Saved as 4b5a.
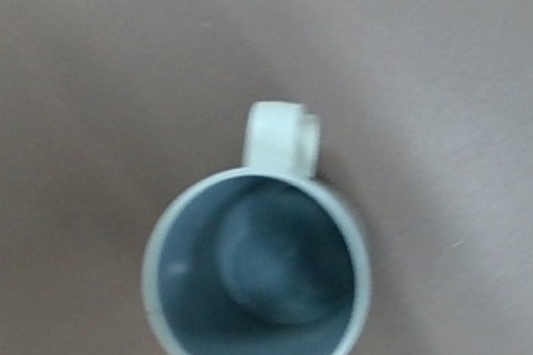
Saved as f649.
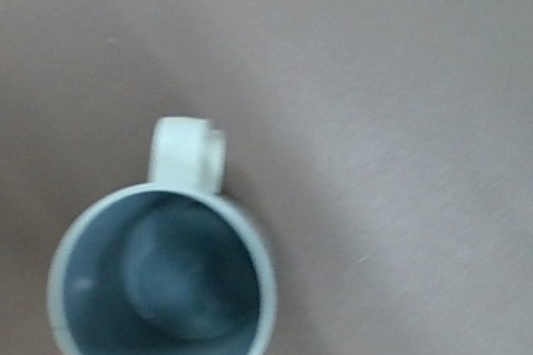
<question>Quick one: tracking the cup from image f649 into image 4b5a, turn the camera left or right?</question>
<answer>right</answer>
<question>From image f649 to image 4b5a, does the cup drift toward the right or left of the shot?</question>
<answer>right</answer>
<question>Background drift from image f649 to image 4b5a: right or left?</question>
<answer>right</answer>
